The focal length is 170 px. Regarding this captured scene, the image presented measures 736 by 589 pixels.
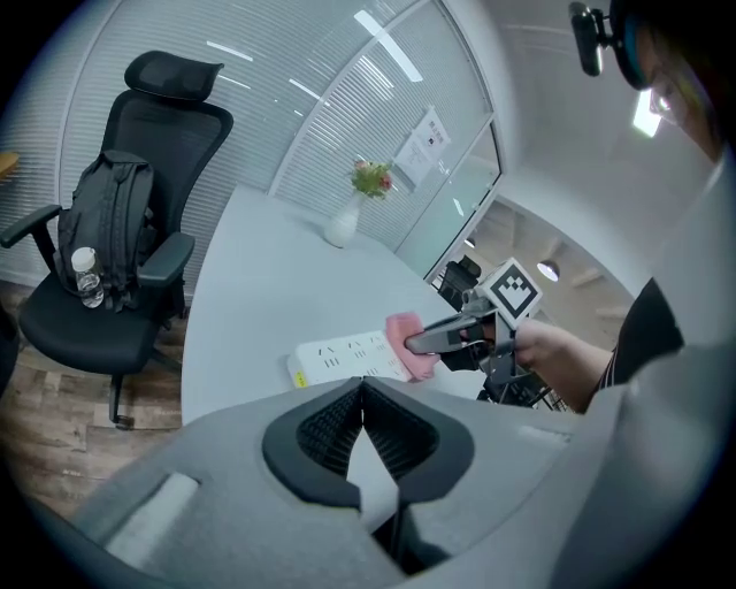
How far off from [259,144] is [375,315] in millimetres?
874

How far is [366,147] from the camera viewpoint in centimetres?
80.9

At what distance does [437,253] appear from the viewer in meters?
2.052

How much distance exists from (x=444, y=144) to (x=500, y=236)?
3300 mm

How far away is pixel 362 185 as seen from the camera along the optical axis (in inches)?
19.54

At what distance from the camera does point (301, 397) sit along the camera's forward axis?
8.0 centimetres

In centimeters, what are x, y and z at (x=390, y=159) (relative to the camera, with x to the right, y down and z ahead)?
(14.9, -83.5, 92.4)

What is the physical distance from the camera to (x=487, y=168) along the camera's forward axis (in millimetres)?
1547

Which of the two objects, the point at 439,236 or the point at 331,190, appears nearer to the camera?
the point at 331,190

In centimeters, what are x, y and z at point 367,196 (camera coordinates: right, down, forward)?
(0.3, -32.4, 53.6)

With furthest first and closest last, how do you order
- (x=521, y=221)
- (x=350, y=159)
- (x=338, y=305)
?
1. (x=521, y=221)
2. (x=350, y=159)
3. (x=338, y=305)

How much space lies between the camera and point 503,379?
0.608 feet

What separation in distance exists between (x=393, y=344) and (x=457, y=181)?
1.828 m

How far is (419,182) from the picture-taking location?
1.151 metres

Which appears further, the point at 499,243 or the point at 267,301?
the point at 499,243

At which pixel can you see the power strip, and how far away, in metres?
(342, 356), 0.183 metres

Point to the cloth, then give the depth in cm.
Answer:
(401, 327), 25.2 cm

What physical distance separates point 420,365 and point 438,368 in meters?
0.135

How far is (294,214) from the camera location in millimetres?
661
